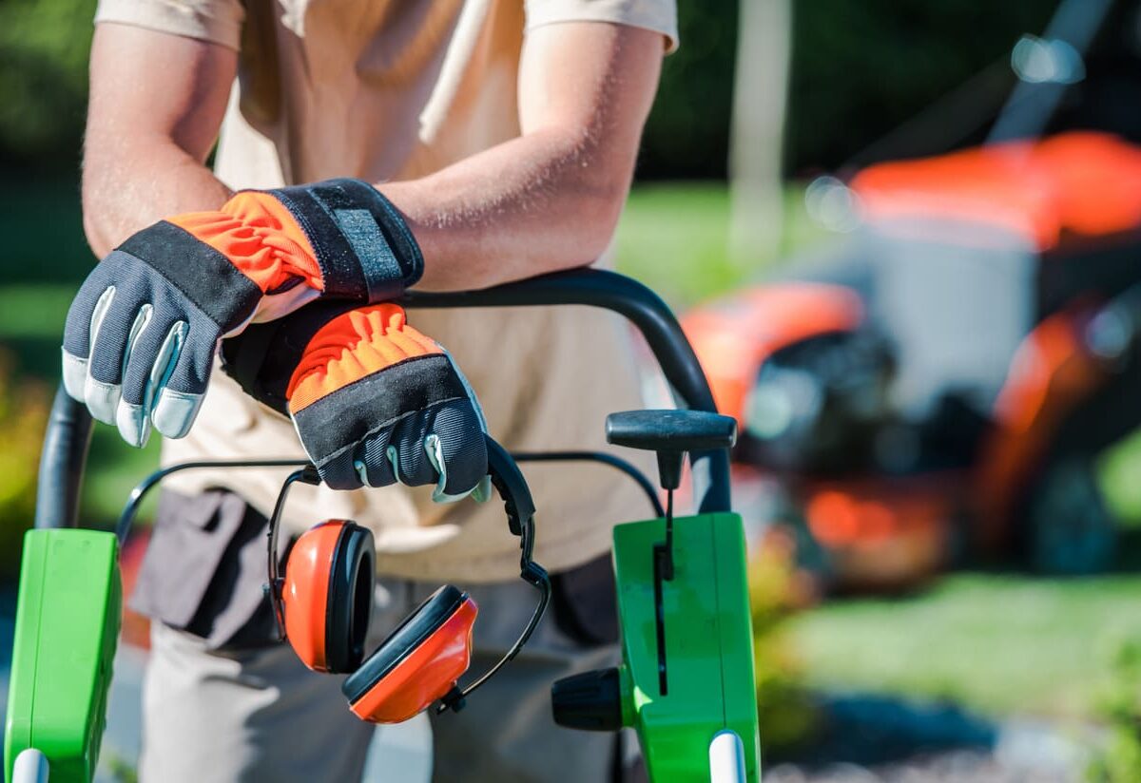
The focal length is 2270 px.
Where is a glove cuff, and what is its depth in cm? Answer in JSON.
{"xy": [355, 238], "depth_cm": 145.9}
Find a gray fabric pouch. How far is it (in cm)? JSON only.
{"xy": [207, 570], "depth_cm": 178.5}
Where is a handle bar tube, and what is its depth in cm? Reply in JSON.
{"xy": [520, 292], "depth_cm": 160.8}
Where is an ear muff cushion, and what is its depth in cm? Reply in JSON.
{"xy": [349, 599], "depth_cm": 145.2}
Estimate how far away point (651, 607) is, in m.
1.508
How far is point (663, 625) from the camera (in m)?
1.498
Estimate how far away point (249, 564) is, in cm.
178.7
